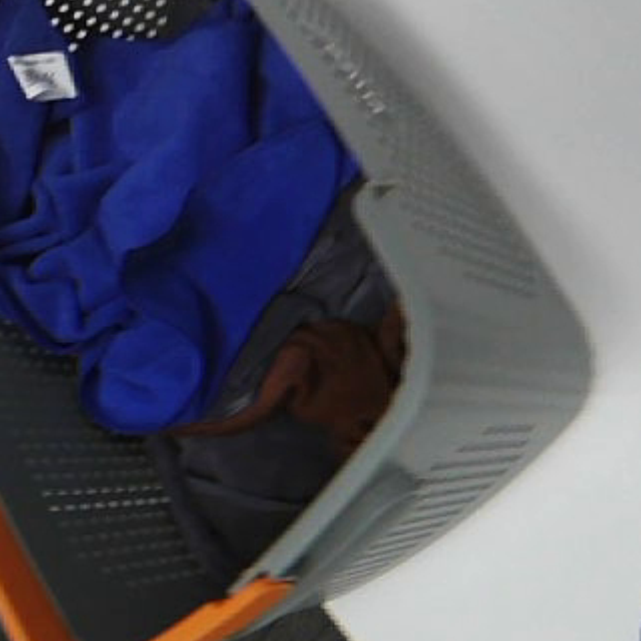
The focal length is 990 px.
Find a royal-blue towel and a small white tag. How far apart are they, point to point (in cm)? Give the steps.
Royal-blue towel: pixel (137, 215), depth ≈ 54.3 cm
Small white tag: pixel (43, 75), depth ≈ 58.5 cm
Gap across the image ≈ 10.8 cm
Depth gap = 58.5 − 54.3 = 4.2 cm
Distance = √(gap across the image² + depth gap²) = √(10.8² + 4.2²) = 11.6 cm
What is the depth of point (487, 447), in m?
0.426
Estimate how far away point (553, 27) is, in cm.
50.8
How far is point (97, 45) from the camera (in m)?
0.607
